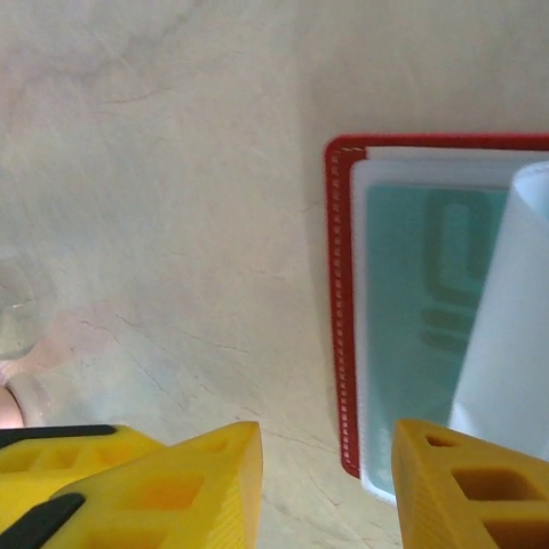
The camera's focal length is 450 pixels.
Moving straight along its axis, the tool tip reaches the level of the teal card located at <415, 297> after 3.0 cm.
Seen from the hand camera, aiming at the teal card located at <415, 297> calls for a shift up.
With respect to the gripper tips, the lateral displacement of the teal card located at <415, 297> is 2.2 cm to the right.
